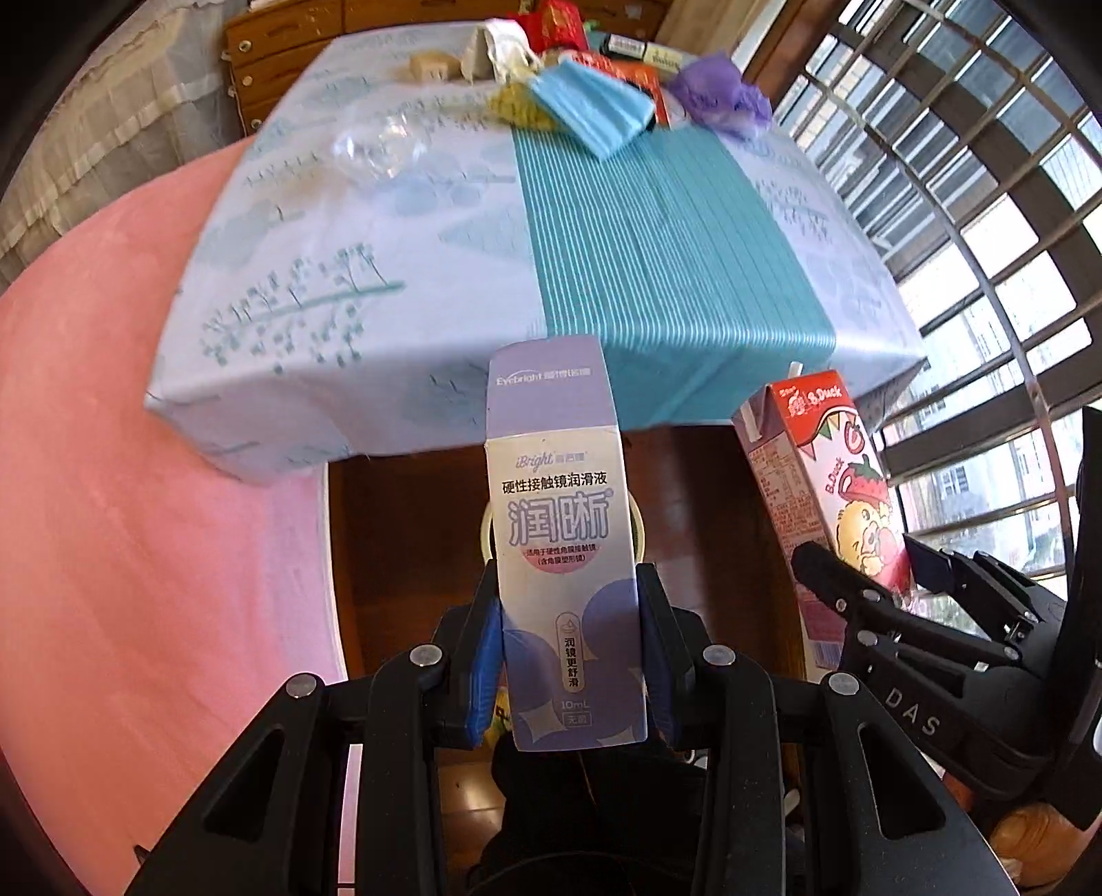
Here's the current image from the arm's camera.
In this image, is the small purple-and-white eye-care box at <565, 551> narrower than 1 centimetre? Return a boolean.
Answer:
false
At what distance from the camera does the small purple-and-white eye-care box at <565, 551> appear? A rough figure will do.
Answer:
10 centimetres
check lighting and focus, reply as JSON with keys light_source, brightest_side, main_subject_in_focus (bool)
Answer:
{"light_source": "daylight from window", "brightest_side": "right", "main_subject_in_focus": true}
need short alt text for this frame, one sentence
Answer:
Wide-angle view of two black grippers holding cartons beside a table with a patterned blue and white cloth.
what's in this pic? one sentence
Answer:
A black gripper holds a purple-and-white iBright contact lens lubricant box in front of a cloth-covered table, with a second gripper at the right holding a red and pink B.Duck carton near a barred window.
